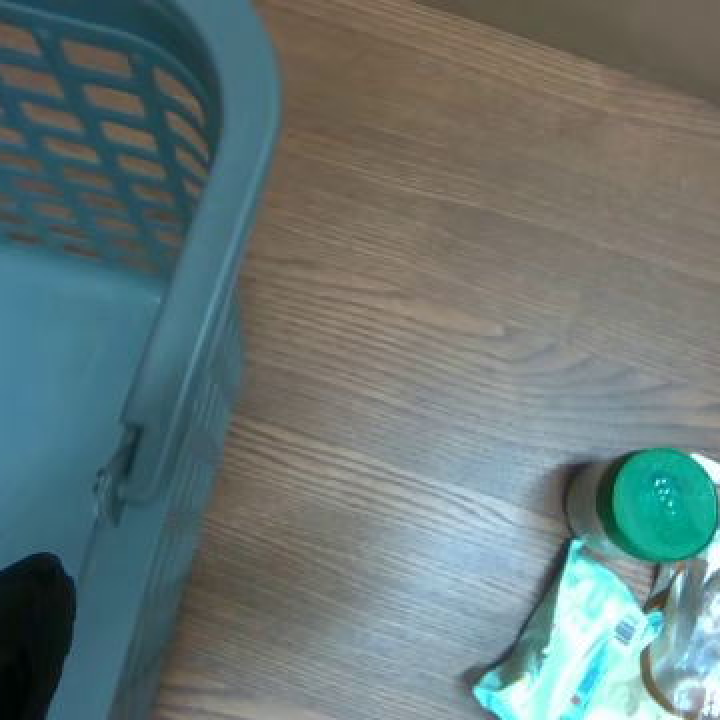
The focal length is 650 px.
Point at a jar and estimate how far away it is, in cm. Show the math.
Pixel: (641, 497)
Endpoints: (643, 451), (643, 559)
Apparent size = 559 - 451 = 108 px
Physical size: about 6.1 cm
Distance = focal length * physical size / apparent size = 650 * 6.1 / 108 = 36.7 cm
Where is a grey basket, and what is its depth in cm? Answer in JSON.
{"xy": [27, 147], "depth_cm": 31.1}
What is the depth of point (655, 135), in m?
0.54
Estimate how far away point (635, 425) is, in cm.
47.4
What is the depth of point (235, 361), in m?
0.40
